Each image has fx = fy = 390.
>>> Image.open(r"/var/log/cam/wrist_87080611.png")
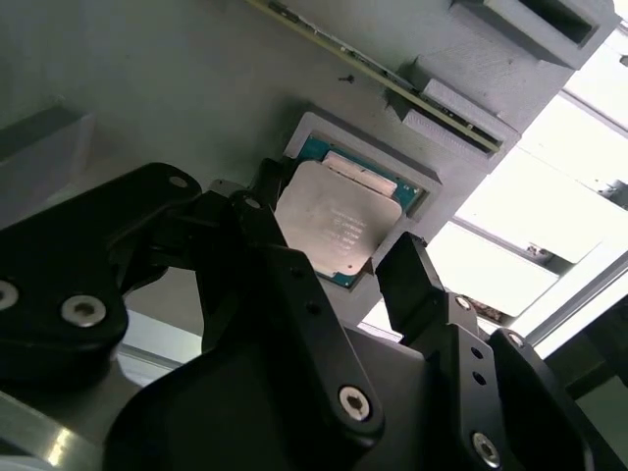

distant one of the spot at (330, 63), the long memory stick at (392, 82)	the spot at (330, 63)
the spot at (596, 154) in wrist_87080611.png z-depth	6.1 in
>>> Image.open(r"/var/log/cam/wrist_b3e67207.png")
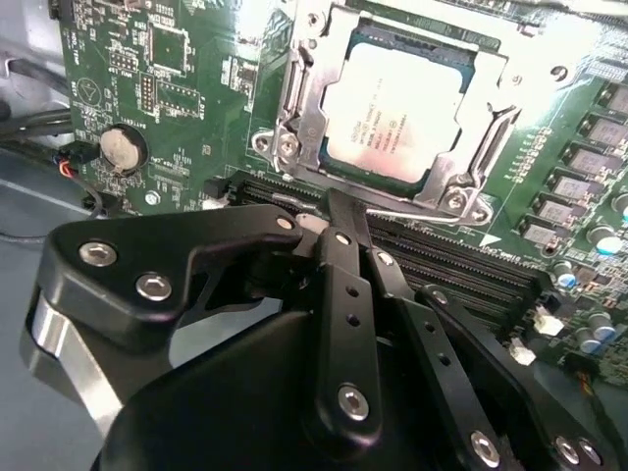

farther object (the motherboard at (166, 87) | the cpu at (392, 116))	the motherboard
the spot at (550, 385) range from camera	7.0 in
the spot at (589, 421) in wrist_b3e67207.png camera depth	6.5 in
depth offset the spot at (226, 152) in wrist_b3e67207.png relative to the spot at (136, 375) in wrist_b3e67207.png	4.2 in
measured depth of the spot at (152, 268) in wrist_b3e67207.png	3.0 in
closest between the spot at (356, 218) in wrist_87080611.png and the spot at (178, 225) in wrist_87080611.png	the spot at (178, 225) in wrist_87080611.png
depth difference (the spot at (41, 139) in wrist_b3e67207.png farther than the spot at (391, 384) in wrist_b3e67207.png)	5.4 in
